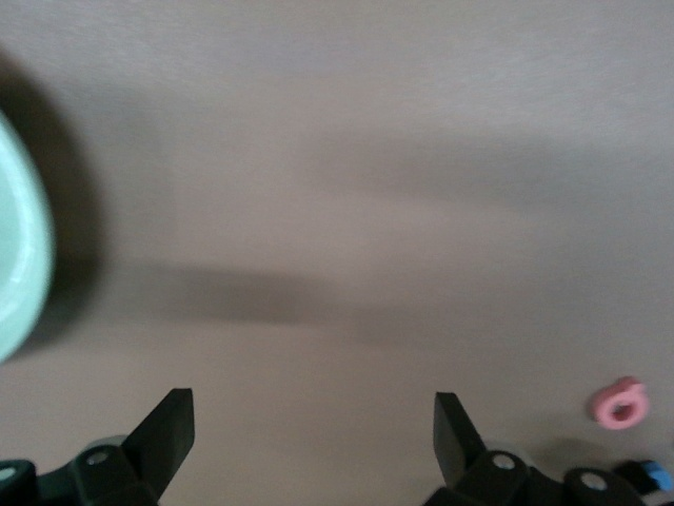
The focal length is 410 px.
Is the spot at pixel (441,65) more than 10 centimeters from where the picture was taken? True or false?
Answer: true
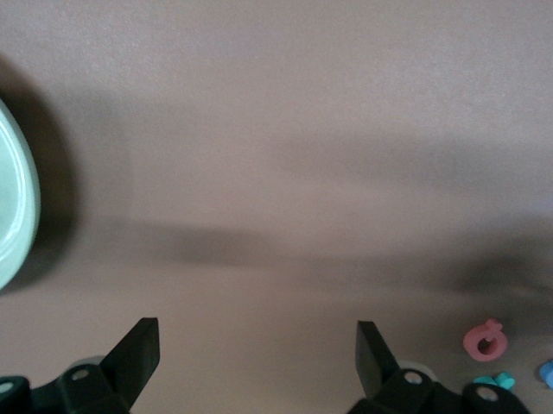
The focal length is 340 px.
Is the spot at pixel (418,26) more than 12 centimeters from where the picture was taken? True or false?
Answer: true
